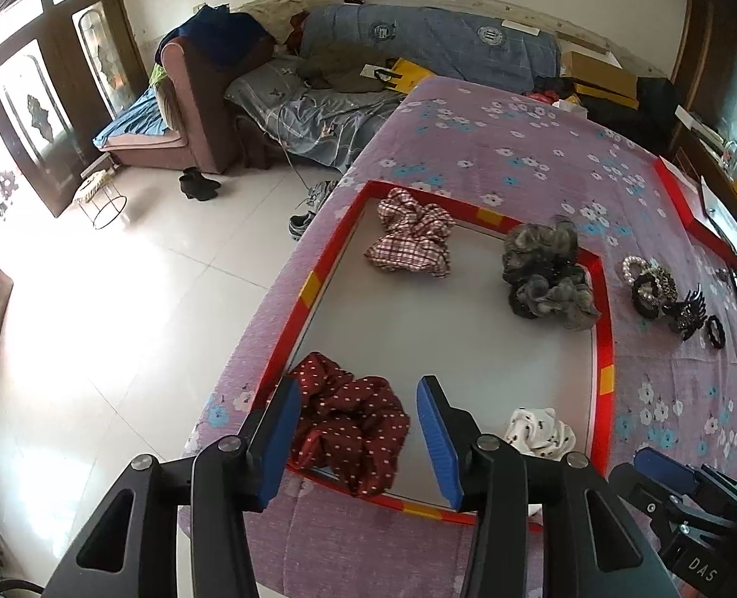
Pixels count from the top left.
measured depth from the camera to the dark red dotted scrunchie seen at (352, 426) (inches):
6.8
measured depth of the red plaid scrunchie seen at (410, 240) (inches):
9.5
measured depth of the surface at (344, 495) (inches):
7.1
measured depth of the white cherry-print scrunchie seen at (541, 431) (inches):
6.9
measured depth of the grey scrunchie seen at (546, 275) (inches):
8.8
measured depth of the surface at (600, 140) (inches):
18.4
